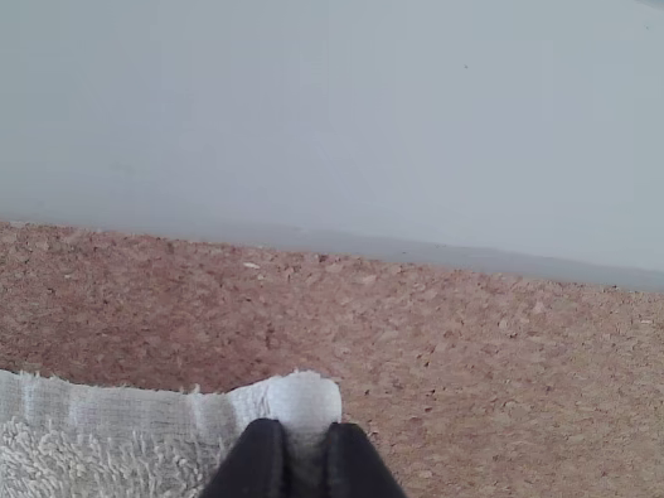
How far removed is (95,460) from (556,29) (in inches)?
4.47

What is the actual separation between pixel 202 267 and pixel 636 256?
7.5cm

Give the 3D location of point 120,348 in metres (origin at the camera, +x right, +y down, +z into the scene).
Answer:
(-0.035, 0.016, 0.108)

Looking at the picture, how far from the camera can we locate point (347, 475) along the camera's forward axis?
0.072m

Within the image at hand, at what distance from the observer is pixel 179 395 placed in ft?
0.350

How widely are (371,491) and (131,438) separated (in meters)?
0.055

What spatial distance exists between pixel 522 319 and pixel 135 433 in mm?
66

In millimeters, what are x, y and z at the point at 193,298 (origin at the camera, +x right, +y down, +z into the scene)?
(-22, 8, 109)

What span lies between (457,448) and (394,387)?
15 mm

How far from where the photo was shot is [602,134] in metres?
0.115

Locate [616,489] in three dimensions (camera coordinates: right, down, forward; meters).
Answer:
(0.050, 0.041, 0.105)

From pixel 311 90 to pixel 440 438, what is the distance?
62 mm

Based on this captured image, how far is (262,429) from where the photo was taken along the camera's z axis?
88mm

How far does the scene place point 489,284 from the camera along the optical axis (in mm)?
108

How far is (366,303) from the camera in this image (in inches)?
4.26

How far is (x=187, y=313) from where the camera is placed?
0.356ft

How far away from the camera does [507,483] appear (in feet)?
0.347

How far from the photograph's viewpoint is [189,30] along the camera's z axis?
0.390 ft
